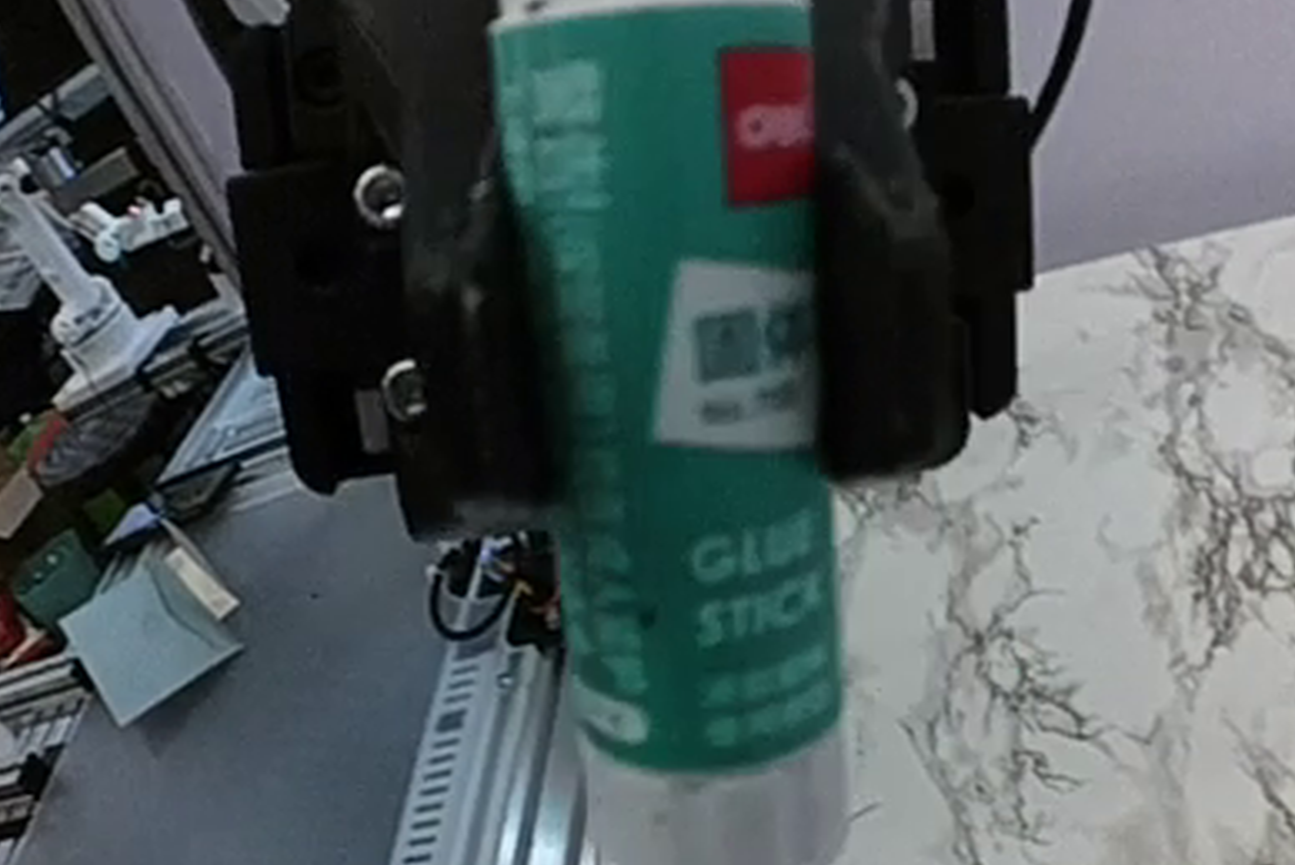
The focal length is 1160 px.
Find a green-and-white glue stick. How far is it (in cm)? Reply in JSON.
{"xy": [652, 38], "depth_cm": 5.8}
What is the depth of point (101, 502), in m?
1.649
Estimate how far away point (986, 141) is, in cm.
14.1
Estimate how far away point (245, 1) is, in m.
0.344
